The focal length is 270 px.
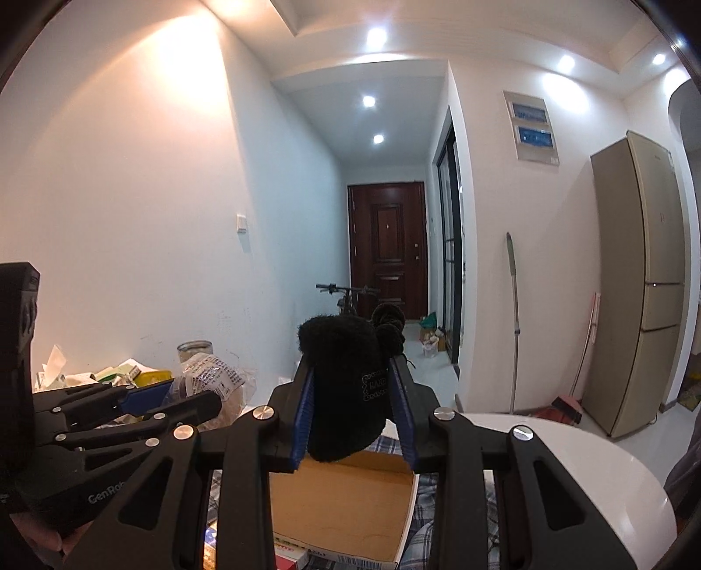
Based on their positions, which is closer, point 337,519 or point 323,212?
point 337,519

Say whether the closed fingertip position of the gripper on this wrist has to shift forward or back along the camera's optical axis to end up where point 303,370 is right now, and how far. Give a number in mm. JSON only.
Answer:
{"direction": "back", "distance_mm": 25}

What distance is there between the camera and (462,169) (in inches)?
58.42

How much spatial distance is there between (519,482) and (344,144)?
11.584ft

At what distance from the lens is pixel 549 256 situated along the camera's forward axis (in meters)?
1.259

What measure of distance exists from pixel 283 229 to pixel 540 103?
2077 millimetres

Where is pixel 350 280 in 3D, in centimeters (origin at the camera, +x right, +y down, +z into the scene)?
(1.3, -18.9, 422.6)

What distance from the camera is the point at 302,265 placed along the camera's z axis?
228.6cm

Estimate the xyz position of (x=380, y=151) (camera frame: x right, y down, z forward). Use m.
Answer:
(0.417, -1.895, 3.249)

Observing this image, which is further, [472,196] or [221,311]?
[472,196]

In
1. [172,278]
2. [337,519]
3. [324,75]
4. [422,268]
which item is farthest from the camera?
[422,268]

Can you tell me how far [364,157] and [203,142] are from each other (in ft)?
9.772

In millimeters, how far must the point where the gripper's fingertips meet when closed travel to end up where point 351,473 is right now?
330

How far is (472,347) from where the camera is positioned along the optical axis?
4.757 feet

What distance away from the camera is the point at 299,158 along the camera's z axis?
2.124 metres

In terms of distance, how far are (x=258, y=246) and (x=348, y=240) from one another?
9.015 feet

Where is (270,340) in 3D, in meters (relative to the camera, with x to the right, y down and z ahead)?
(-0.512, 0.310, 1.690)

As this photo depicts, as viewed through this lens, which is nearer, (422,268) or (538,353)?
(538,353)

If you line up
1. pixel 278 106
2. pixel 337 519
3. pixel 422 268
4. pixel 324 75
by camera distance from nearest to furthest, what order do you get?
pixel 337 519 → pixel 324 75 → pixel 278 106 → pixel 422 268

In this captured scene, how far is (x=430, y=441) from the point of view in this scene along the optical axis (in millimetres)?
67

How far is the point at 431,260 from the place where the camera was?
3.721m

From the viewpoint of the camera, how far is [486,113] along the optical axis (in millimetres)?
1215

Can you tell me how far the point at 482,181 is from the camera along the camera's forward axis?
1.296m

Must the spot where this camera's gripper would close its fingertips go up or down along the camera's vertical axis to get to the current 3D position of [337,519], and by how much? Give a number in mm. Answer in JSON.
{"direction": "down", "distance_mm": 260}

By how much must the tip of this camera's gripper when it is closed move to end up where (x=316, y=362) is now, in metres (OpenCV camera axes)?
(-0.015, -0.008, -0.020)

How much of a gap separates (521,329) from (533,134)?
1.217 metres

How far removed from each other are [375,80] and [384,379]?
224.6 cm
